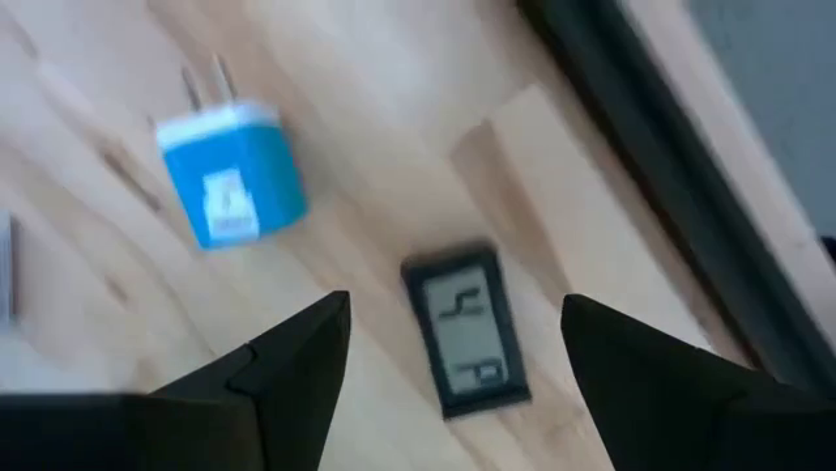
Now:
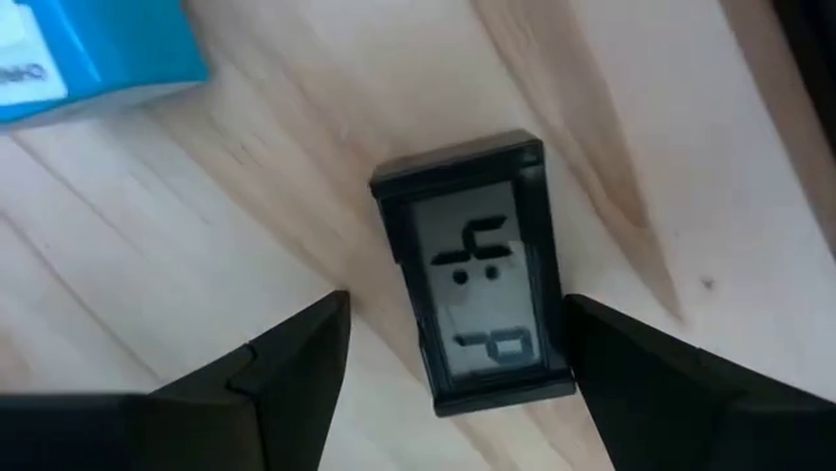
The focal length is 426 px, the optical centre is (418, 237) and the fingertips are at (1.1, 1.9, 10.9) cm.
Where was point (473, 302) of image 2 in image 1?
[463, 342]
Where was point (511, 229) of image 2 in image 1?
[483, 296]
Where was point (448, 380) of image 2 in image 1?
[450, 396]
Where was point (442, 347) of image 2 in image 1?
[445, 373]
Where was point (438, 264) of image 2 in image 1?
[441, 320]
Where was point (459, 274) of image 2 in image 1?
[451, 326]
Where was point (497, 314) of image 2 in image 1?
[479, 350]
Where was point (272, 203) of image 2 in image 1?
[341, 285]
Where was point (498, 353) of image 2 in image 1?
[481, 376]
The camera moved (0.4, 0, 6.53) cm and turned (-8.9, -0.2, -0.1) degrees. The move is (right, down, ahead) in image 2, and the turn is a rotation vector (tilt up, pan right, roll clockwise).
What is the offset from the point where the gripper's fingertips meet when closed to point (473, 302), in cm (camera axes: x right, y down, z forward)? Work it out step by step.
Same point in image 1: (463, 342)
Lens distortion: small
With the camera's turn undone = (463, 342) rotated by (8.9, 0.2, 0.1) degrees = (463, 274)
Parallax in y = 274 - 302 = -28 px
Pixels from centre = 274 - 237 = 37 px
Depth = (focal length × move down - pixels from centre × move ahead) / parallax = (426 × 0 - 37 × 6.53) / (-28) = (0 - 241.61) / (-28) = -241.61 / (-28) = 8.6 cm
Right of the camera = (x - centre x) × depth / focal length = (473 - 418) × 8.6 / 426 = 1.1 cm
Down from the camera = (y - centre y) × depth / focal length = (302 - 237) × 8.6 / 426 = 1.3 cm
Offset = (right, down, depth) - fingertips = (1.1, 1.3, 8.6) - (1.1, 1.9, 10.9) = (0.0, -0.6, -2.3) cm
If I closed now, would that point be between the fingertips? maybe
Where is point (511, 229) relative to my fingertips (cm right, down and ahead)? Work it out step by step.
Same point in image 1: (483, 296)
Lens distortion: small
With the camera's turn undone = (483, 296) rotated by (8.9, 0.2, 0.1) degrees = (484, 230)
Parallax in x = 484 - 511 = -27 px
Pixels from centre = 484 - 418 = 66 px
Depth = (focal length × move right - pixels from centre × move ahead) / parallax = (426 × 0.4 - 66 × 6.53) / (-27) = (170.4 - 430.98) / (-27) = -260.58 / (-27) = 9.7 cm
Right of the camera = (x - centre x) × depth / focal length = (511 - 418) × 9.7 / 426 = 2.1 cm
Down from the camera = (y - centre y) × depth / focal length = (229 - 237) × 9.7 / 426 = -0.2 cm
Offset = (right, down, depth) - fingertips = (2.1, -0.2, 9.7) - (1.1, 1.9, 10.9) = (1.0, -2.1, -1.2) cm
If I closed now, would that point be between the fingertips? no
